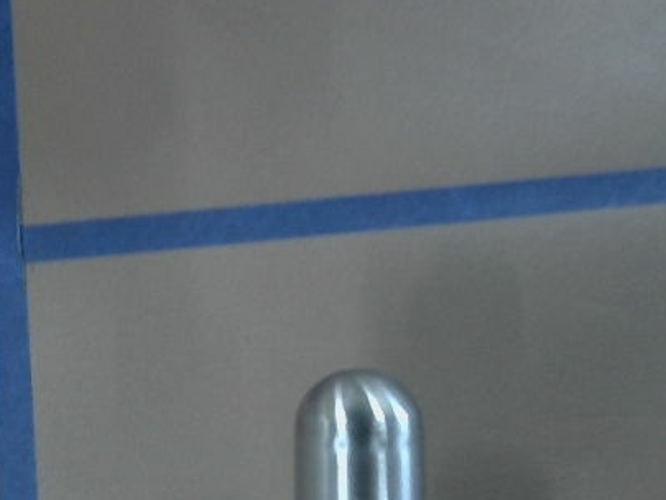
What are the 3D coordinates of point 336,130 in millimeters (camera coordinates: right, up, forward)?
(1, 32, 207)

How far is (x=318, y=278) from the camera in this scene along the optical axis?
0.200 metres

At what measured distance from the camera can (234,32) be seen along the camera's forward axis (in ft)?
0.688

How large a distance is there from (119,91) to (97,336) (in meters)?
0.065

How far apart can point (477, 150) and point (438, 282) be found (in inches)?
1.47

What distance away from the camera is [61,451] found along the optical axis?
0.188 m

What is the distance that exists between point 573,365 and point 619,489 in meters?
0.033

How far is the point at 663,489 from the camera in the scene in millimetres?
197

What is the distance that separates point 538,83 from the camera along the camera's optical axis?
213 millimetres

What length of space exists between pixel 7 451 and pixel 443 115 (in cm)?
14.3

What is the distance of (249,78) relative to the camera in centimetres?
20.8

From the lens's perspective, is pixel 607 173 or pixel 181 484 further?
pixel 607 173

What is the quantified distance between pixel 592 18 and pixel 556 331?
0.087 meters

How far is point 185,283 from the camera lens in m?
0.198

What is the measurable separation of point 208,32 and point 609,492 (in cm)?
16.1

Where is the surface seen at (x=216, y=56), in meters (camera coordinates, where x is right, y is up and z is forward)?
(-0.031, 0.052, 0.208)

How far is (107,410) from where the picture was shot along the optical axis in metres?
0.191

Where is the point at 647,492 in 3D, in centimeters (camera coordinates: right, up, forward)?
(8.1, -6.3, 19.6)

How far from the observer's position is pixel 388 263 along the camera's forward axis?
0.663ft
